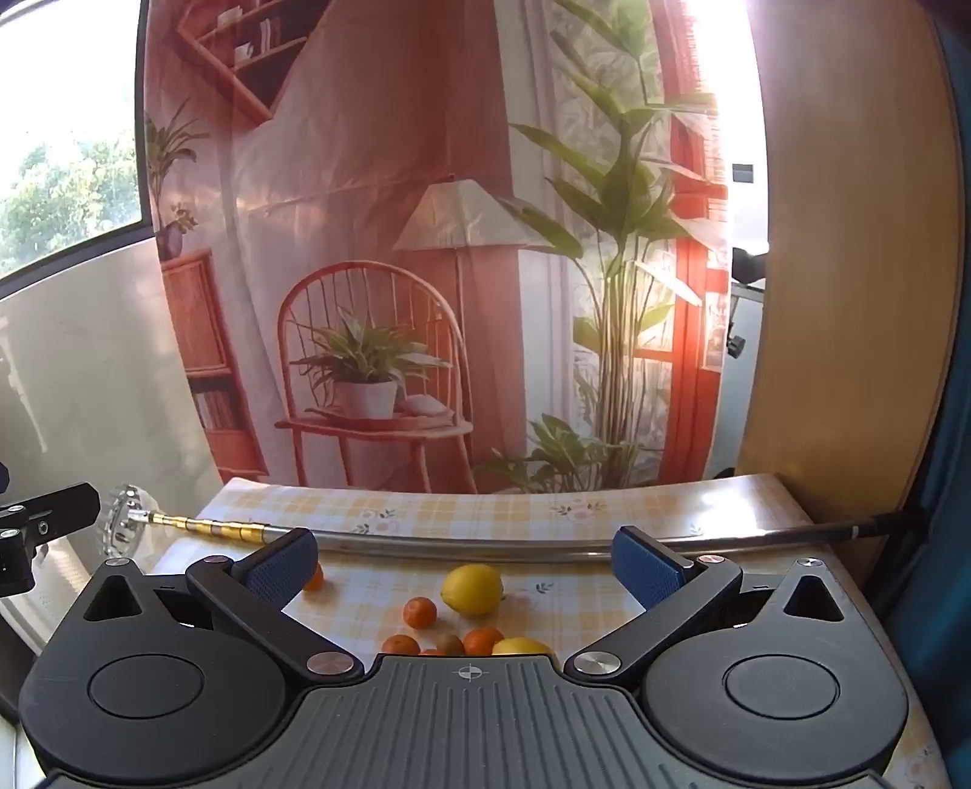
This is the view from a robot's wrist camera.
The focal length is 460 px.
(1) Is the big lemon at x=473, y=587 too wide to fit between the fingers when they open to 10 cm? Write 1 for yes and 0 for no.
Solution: 0
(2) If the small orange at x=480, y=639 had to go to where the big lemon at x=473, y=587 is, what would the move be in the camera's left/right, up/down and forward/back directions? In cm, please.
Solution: Left by 0.6 cm; up by 3.6 cm; forward by 4.5 cm
